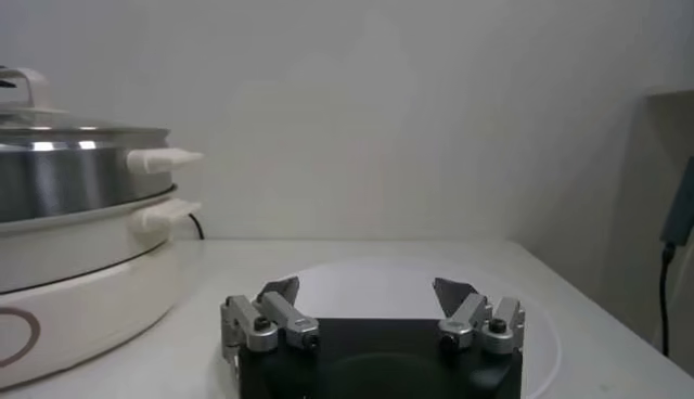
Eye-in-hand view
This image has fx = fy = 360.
Q1. Estimate how far pixel x=400, y=299 lies from the bare white plate located at x=380, y=280 in the physical scene. Measure in inches. Roughly is fine. Return JSON.
A1. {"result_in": 2}

Q2. How far does pixel x=113, y=214 sit from pixel x=125, y=29, in inches? Roughly is fine. Return JSON.
A2. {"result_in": 20}

Q3. Pixel x=125, y=29 and the bare white plate located at x=380, y=280: which is further from the camera? Return JSON.
A3. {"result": "pixel x=125, y=29"}

Q4. How far away does pixel x=593, y=217 sit from the point where this was shot, in inches? Roughly is fine. Return JSON.
A4. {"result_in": 28}

